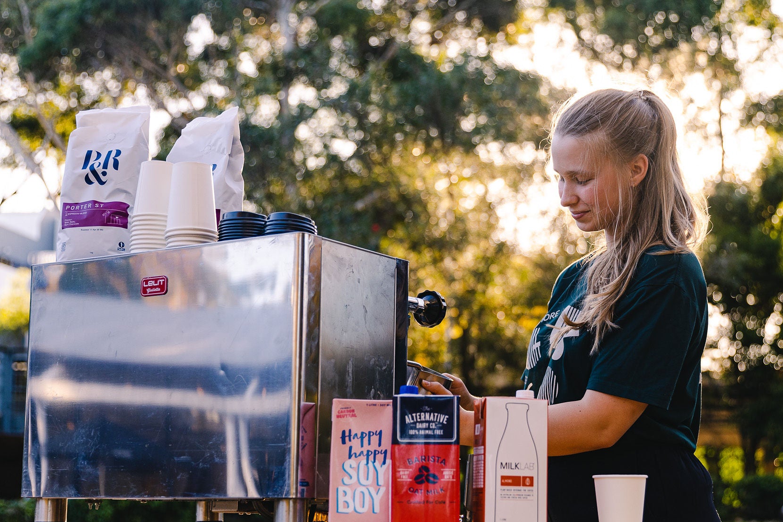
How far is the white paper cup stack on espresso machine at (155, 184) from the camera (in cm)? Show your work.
Opposite edges: (156, 160), (150, 213)
True size ≈ 9.1 cm
Apparent size = √((156 - 150)² + (213 - 160)²) = 53 px
Focal length ≈ 920 px
Depth = focal length · true size / apparent size = 920 · 9.1 / 53 = 158.0 cm
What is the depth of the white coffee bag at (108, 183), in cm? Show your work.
Opposite edges: (114, 109), (92, 257)
True size ≈ 27.2 cm
Apparent size = √((114 - 92)² + (257 - 109)²) = 150 px
Depth = focal length · true size / apparent size = 920 · 27.2 / 150 = 166.8 cm
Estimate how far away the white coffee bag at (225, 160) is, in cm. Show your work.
Opposite edges: (220, 113), (220, 216)
True size ≈ 19.1 cm
Apparent size = 216 - 113 = 103 px
Depth = focal length · true size / apparent size = 920 · 19.1 / 103 = 170.6 cm
